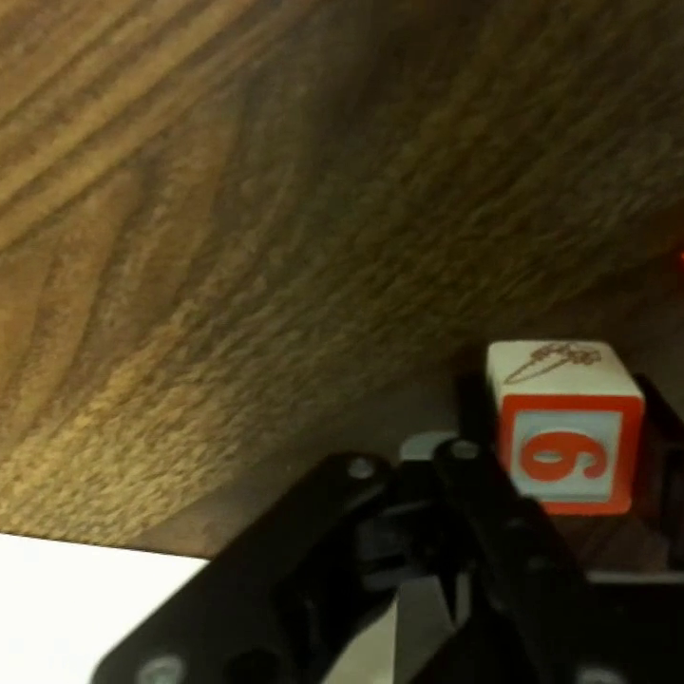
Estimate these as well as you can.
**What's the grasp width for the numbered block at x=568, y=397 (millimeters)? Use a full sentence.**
The numbered block at x=568, y=397 measures 29 mm across.

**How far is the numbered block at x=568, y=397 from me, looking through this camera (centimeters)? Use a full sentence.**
Measured from the camera, the numbered block at x=568, y=397 is 14.5 cm away.

